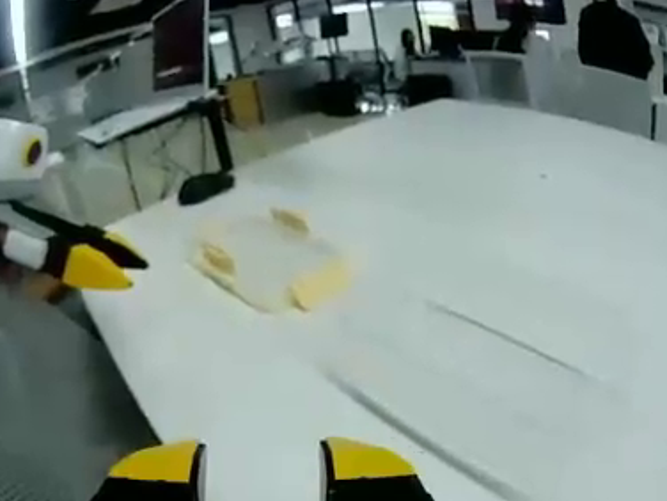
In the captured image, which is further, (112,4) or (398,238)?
(112,4)

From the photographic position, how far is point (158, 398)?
0.239 metres

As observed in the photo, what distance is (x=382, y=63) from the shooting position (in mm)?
4927

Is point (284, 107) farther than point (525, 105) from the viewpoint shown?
Yes

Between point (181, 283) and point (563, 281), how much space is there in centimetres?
38.7

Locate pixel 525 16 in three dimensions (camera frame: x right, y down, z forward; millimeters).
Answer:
(1376, -1529, 1921)

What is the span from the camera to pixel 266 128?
15.381 feet

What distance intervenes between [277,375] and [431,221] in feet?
0.885

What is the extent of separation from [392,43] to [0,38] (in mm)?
5544

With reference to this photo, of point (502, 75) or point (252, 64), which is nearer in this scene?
point (502, 75)

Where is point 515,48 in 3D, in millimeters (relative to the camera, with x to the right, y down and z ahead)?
(1165, -1200, 1860)

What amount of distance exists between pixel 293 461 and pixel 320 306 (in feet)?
0.484

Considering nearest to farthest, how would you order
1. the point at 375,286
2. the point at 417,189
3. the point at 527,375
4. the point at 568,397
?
the point at 568,397
the point at 527,375
the point at 375,286
the point at 417,189

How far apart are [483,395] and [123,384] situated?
279 millimetres

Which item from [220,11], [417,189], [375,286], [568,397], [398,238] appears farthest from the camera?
[220,11]

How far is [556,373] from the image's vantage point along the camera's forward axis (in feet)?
0.744

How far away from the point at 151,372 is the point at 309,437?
0.142m

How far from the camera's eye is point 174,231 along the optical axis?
49.0 centimetres

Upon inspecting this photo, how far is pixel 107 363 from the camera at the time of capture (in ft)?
0.935

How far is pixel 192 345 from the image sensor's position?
28.9cm

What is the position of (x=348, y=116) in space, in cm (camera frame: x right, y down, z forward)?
(25.0, -177.9, 481.0)

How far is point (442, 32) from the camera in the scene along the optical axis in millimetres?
4291

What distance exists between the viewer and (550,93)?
1.231 meters
